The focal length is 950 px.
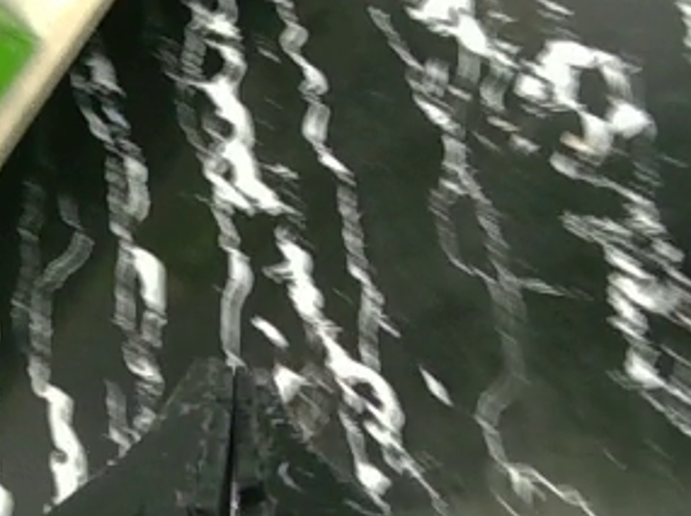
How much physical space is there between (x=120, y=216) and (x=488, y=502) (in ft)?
0.64

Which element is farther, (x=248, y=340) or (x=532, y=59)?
(x=248, y=340)

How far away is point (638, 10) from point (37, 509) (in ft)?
1.00

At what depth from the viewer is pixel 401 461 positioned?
12.96 inches

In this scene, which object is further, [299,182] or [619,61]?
[299,182]

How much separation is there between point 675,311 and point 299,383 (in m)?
0.13

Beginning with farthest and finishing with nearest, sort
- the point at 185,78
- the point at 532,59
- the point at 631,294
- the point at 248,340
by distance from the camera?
the point at 185,78 > the point at 248,340 > the point at 532,59 > the point at 631,294

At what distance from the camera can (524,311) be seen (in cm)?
32.0

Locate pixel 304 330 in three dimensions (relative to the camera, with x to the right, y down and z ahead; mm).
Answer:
(-16, 27, 354)

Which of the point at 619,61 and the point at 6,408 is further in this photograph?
the point at 6,408

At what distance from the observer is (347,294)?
0.35 m

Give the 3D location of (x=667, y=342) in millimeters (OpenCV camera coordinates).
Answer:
(98, 26, 300)

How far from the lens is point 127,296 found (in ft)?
1.29

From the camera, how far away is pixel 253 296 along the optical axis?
0.37 metres

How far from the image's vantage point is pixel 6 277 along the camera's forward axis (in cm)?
42.5

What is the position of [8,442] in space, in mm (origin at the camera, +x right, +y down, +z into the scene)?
(-150, 82, 408)

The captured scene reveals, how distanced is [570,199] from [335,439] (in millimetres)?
117

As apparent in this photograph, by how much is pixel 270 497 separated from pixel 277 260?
0.27 meters

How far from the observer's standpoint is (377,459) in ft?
1.09

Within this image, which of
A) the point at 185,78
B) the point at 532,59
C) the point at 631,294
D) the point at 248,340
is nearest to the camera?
the point at 631,294

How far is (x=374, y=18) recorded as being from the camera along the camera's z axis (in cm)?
36.4

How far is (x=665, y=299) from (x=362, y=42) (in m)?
0.15

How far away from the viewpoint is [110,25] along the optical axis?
0.42m
